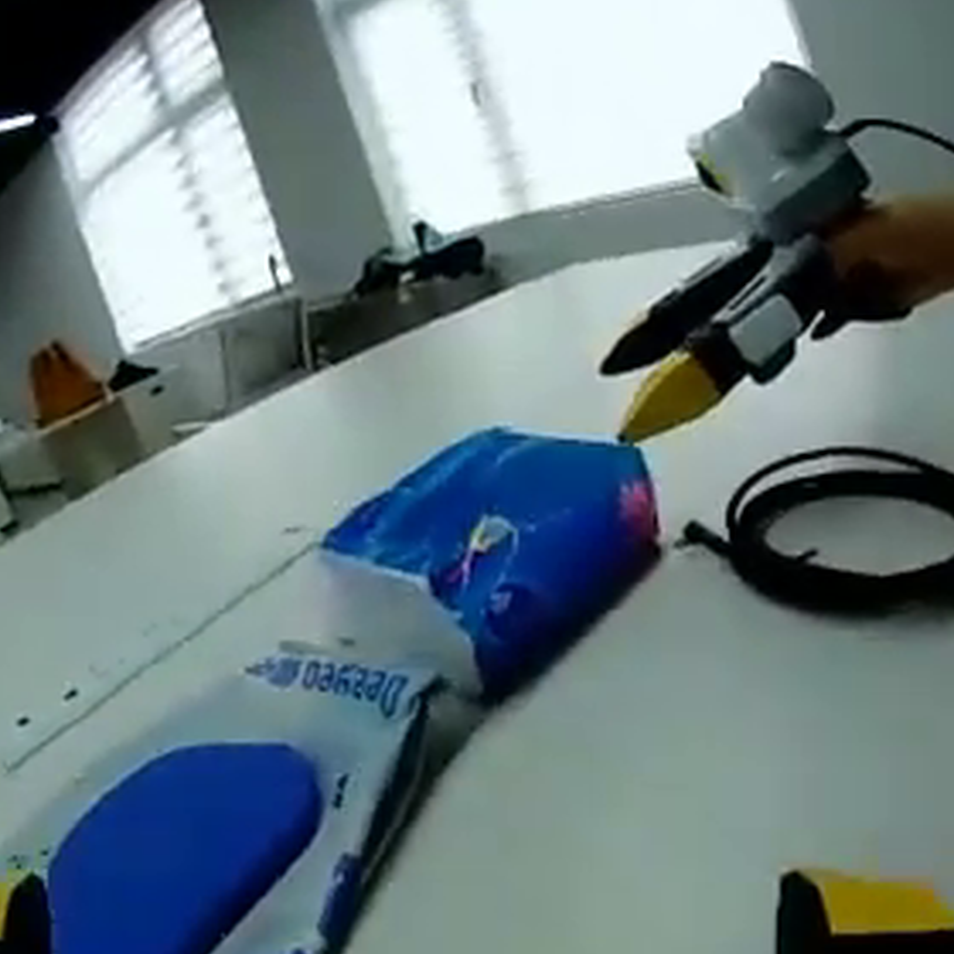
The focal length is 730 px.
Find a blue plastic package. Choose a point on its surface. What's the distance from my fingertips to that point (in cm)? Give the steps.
Where the fingertips would meet: at (417, 825), depth ≈ 12.4 cm
Blue plastic package: at (522, 533), depth ≈ 29.1 cm
Forward = object depth - fingertip depth = 29.1 - 12.4 = 16.7 cm
Right of the fingertips ≈ 4.0 cm
Down from the fingertips ≈ -5.6 cm
Distance = √(forward² + right² + down²) = √(16.7² + 4.0² + (-5.6)²) = 18.1 cm
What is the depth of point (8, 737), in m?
0.354
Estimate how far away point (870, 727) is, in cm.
19.2
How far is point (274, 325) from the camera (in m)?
2.545
